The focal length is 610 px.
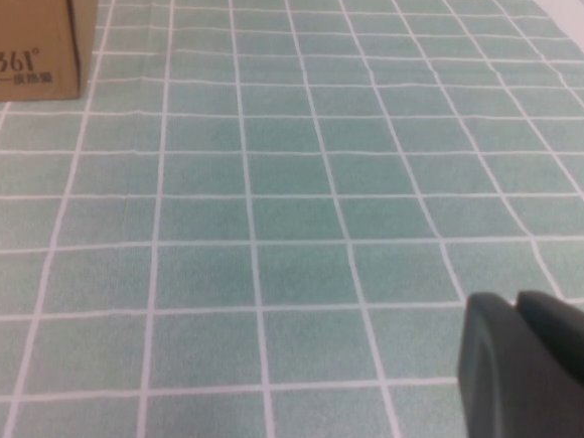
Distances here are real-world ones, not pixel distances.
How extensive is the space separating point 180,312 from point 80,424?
6.4cm

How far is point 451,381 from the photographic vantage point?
0.26m

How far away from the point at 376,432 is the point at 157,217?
0.16 meters

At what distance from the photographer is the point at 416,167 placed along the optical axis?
1.213ft

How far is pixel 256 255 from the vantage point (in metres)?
0.31

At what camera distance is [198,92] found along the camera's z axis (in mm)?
413

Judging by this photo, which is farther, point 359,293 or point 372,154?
point 372,154

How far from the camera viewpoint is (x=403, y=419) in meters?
0.25

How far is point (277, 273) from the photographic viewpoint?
29.9 cm

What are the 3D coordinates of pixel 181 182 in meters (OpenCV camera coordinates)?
(-0.062, -0.020, 0.344)

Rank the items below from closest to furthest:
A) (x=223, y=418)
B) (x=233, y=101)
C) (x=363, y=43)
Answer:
1. (x=223, y=418)
2. (x=233, y=101)
3. (x=363, y=43)

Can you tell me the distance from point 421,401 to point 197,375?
3.67 inches

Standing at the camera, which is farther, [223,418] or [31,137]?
[31,137]

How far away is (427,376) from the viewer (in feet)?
0.86

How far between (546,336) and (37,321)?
23.1 centimetres

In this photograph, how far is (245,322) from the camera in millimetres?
275

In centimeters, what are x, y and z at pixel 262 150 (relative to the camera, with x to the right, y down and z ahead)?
(-1.8, -4.2, 37.1)

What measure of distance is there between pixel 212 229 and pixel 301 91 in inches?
5.87

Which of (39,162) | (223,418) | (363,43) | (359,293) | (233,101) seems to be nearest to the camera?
(223,418)

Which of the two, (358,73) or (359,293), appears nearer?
(359,293)

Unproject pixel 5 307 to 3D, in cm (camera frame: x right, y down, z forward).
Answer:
(-12.8, 4.0, 27.2)

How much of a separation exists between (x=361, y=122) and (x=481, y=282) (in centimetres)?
14.3

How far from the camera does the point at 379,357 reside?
26.7cm
